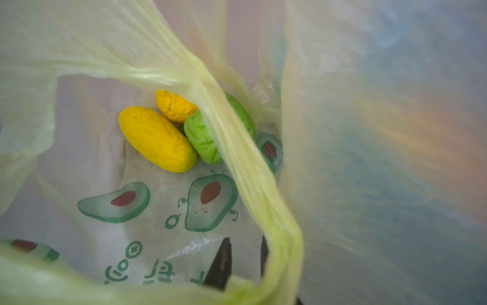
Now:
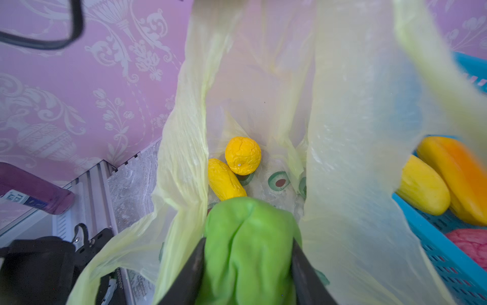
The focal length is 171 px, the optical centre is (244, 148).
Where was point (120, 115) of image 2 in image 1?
out of view
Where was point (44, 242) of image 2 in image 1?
out of view
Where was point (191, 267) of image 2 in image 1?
on the gripper
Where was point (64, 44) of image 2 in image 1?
out of view
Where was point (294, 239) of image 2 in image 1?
moved
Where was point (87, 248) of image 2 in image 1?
out of view
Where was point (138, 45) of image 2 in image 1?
out of view
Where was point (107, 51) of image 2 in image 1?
out of view
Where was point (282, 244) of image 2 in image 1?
moved
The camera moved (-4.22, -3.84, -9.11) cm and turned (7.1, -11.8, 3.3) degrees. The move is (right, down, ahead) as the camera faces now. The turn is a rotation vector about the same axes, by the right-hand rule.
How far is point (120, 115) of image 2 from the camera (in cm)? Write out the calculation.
In image 1: out of view, so can't triangulate
Depth ≈ 45.6 cm
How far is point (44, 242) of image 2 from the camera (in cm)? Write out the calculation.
In image 1: out of view, so can't triangulate
Depth ≈ 21.2 cm
